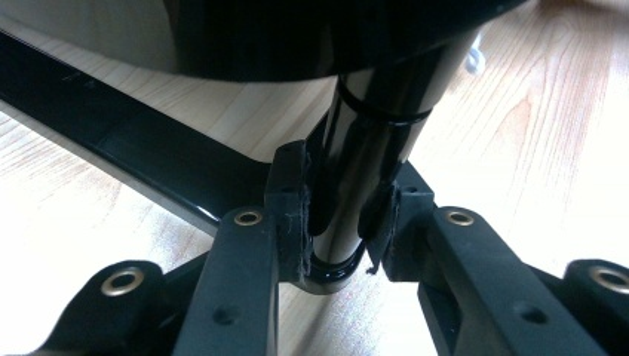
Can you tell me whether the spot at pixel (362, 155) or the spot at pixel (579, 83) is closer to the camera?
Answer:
spot at pixel (362, 155)
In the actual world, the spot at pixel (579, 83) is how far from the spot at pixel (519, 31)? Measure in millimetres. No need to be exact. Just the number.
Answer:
53
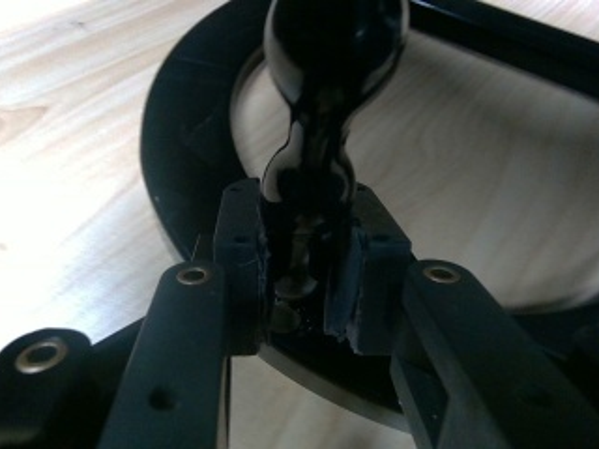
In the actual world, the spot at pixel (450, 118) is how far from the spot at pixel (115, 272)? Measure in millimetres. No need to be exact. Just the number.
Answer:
171
